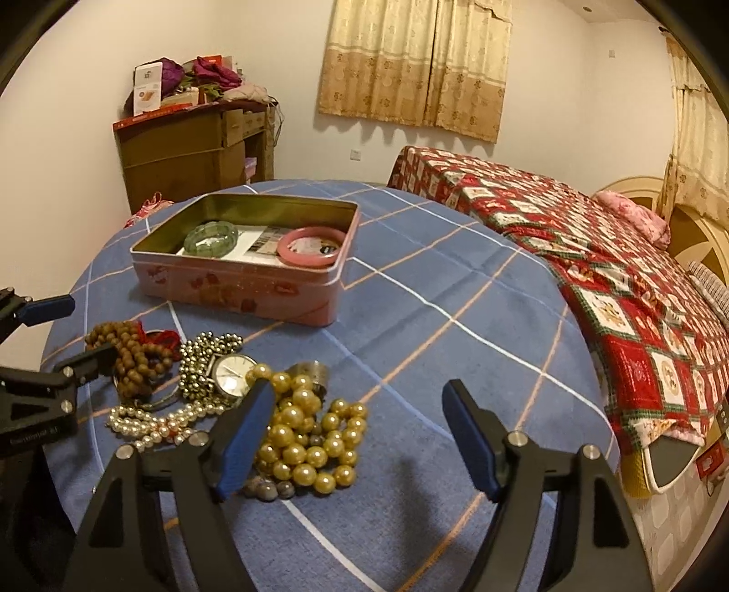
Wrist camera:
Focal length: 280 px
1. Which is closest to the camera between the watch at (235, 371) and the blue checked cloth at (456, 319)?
The watch.
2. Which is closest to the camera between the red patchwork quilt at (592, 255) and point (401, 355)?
Point (401, 355).
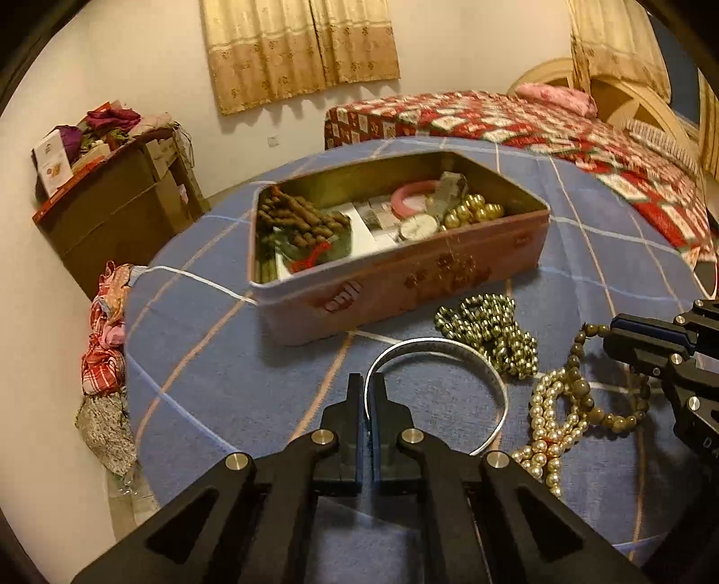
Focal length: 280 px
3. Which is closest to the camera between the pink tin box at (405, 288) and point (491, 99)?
The pink tin box at (405, 288).
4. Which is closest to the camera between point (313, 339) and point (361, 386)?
Point (361, 386).
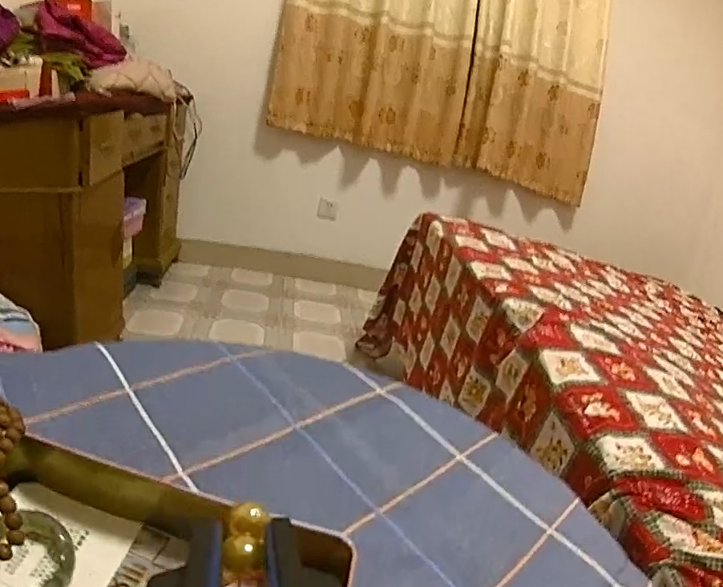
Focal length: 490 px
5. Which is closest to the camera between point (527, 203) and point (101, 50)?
Point (101, 50).
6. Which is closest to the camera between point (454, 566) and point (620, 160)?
Point (454, 566).
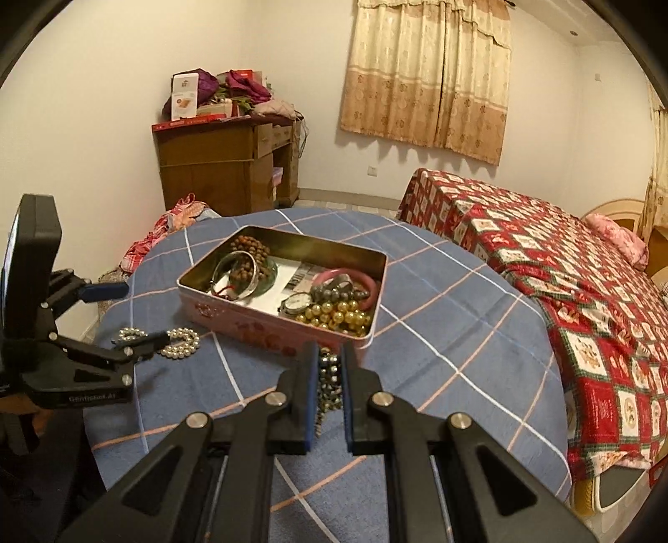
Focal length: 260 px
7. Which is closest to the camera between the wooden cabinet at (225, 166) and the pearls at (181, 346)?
The pearls.
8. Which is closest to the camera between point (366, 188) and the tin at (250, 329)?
The tin at (250, 329).
